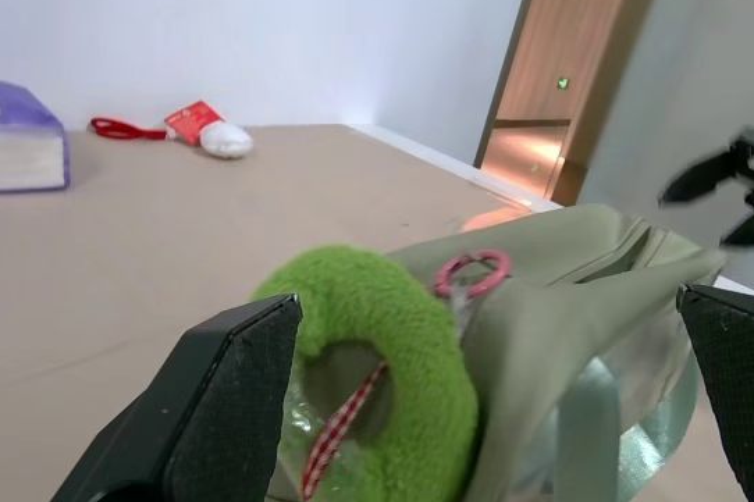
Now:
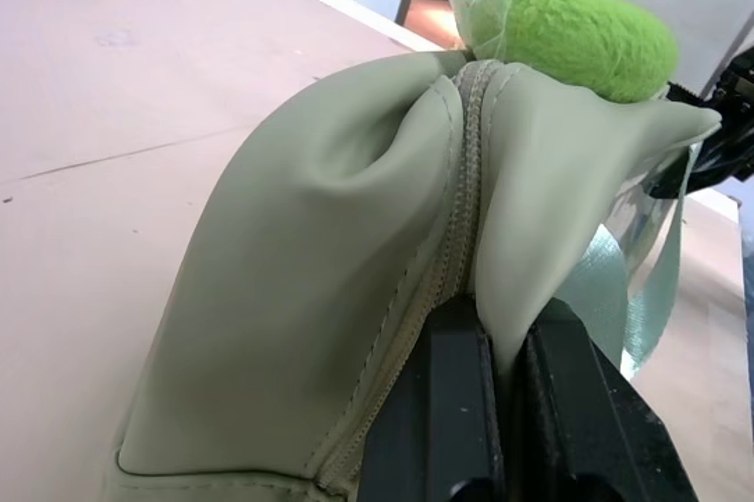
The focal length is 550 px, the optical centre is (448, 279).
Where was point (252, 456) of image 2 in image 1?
hidden
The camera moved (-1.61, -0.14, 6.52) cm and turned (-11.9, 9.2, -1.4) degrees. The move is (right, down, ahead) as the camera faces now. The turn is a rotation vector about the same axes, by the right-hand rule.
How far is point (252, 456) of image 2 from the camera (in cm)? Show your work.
In image 1: hidden, so can't triangulate
Estimated depth ≈ 9.9 cm
